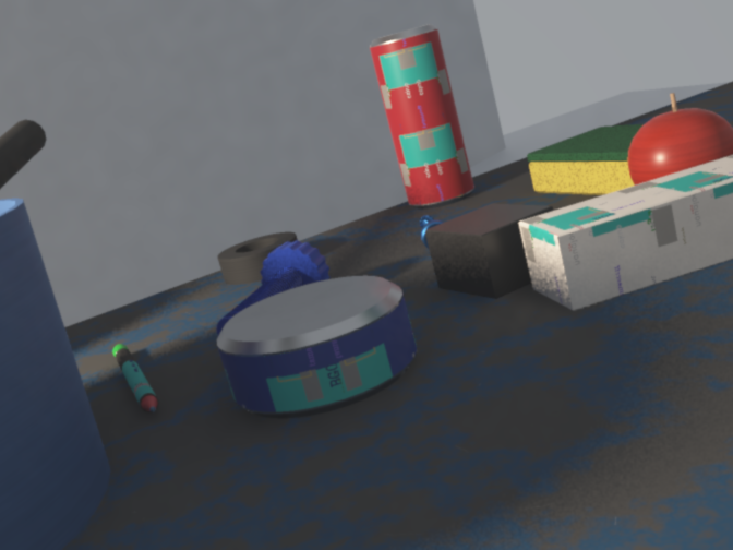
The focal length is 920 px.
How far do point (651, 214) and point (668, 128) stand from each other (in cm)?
11.0

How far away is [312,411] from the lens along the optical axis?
37.3 centimetres

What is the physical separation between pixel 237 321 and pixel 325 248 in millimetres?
268

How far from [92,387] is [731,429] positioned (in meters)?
0.331

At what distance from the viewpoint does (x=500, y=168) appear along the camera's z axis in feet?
2.620

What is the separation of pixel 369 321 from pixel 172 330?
225mm

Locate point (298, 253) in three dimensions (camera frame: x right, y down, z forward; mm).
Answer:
(-39, -12, 521)

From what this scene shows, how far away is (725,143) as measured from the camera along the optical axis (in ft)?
1.637

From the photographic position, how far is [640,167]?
0.514 m

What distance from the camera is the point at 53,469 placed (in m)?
0.318

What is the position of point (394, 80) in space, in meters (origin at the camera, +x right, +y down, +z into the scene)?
(0.021, -0.145, 0.685)

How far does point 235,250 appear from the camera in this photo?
653 mm

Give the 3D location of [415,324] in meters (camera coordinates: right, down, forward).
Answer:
(0.024, 0.025, 0.454)

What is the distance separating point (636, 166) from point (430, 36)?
8.83 inches

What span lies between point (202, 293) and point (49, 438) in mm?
322

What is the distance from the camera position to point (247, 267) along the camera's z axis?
626mm

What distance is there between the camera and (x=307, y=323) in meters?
0.379

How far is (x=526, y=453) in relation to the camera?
0.987 ft
